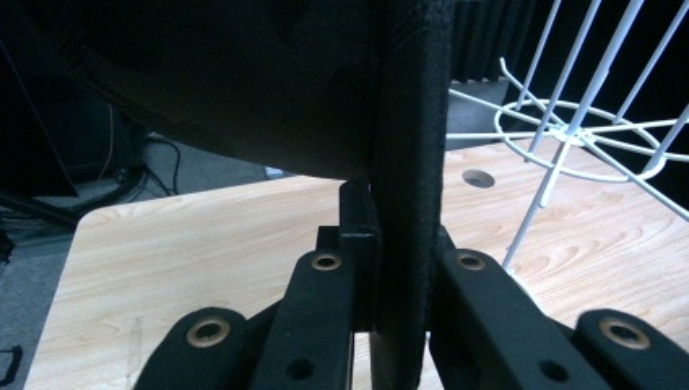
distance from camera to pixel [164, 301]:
13 inches
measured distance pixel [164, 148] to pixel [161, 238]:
52 inches
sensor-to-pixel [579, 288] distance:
15 inches
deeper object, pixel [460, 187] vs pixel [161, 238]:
Pixel [460, 187]
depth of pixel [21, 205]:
42 inches
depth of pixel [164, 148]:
62 inches
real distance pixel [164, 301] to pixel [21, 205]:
43 inches
